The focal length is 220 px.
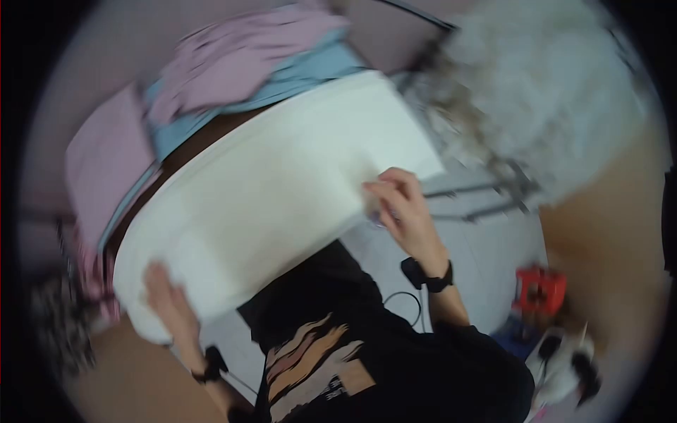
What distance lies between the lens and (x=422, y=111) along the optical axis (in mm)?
1166

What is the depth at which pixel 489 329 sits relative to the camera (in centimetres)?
148.9

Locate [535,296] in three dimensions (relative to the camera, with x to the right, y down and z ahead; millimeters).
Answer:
(1885, 760, 1482)

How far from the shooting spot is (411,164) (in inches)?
16.02

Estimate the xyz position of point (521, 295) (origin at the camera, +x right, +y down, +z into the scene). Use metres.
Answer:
(1.644, 0.715, 1.492)

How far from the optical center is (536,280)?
1478mm

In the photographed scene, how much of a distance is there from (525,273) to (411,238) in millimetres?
1970

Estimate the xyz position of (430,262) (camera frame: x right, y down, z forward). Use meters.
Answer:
(0.125, 0.064, 0.318)

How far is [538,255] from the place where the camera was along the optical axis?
148.2cm

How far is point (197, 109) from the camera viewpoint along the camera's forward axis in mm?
288

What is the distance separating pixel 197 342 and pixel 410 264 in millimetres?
436

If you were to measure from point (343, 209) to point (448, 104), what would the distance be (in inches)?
43.56

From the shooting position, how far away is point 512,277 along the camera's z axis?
145.5 centimetres

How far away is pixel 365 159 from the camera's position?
0.385 m

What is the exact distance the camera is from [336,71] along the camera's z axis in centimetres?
35.0
